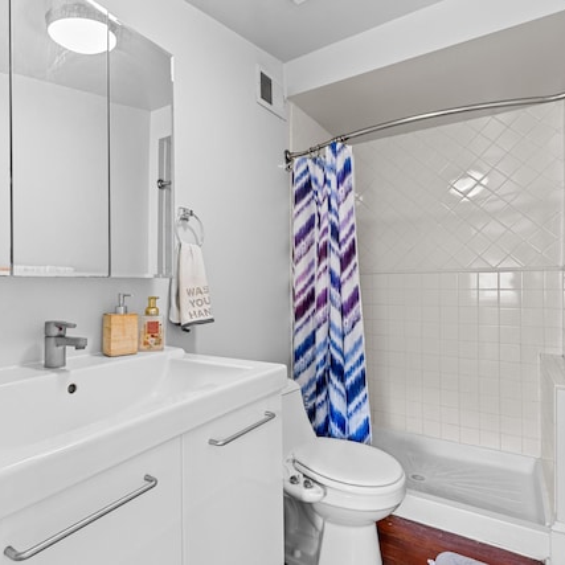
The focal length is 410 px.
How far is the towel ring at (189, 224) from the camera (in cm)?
164.4
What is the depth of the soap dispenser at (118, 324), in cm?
132.1
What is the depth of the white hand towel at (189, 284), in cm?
155.3
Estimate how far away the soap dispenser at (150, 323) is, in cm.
142.3
